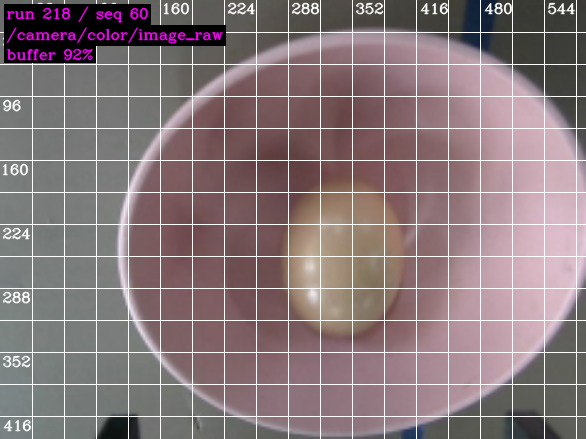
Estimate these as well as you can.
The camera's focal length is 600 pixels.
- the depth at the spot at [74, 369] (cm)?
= 25.7
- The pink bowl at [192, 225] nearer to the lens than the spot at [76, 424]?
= yes
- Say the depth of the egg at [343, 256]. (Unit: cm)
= 19.4
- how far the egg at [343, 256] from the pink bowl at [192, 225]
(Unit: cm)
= 5.1
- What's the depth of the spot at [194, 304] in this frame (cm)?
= 19.9
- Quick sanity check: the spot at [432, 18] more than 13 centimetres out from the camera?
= yes
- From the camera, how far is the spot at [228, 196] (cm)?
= 20.6
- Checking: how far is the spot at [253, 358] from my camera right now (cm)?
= 20.8
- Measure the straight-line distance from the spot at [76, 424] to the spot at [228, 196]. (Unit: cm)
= 14.5
